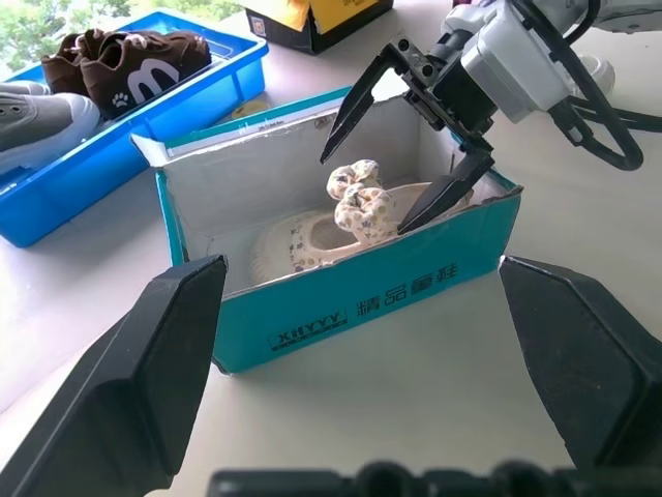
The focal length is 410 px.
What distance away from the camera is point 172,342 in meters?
0.069

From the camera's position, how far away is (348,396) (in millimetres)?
261

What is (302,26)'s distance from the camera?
0.498 m

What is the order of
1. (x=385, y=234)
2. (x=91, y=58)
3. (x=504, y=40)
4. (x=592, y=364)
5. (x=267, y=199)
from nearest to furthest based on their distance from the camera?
(x=592, y=364) → (x=504, y=40) → (x=385, y=234) → (x=267, y=199) → (x=91, y=58)

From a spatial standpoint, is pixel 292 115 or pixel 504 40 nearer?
pixel 504 40

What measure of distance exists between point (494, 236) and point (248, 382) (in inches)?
7.49

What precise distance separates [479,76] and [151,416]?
7.63 inches

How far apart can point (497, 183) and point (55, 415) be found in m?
0.257

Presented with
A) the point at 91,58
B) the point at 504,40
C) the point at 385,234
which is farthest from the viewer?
the point at 91,58

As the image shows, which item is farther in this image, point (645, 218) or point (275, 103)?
point (275, 103)

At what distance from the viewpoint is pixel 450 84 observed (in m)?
0.224

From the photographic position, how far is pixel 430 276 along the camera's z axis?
275mm

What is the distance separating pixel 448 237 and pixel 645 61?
0.398m

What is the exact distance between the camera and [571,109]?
18.8 centimetres

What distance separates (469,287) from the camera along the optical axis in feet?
0.975

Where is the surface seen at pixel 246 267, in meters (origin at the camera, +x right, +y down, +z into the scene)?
(-0.067, 0.014, 0.330)

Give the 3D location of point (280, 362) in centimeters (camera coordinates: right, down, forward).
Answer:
(-3.4, 7.8, 28.1)

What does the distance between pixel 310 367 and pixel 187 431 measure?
206 mm

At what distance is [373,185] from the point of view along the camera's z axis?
288 mm

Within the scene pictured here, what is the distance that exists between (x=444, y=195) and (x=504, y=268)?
0.498 feet

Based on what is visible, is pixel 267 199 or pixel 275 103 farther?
pixel 275 103

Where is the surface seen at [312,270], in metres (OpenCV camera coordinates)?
(-0.009, 0.011, 0.222)

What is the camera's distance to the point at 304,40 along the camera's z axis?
1.732 ft
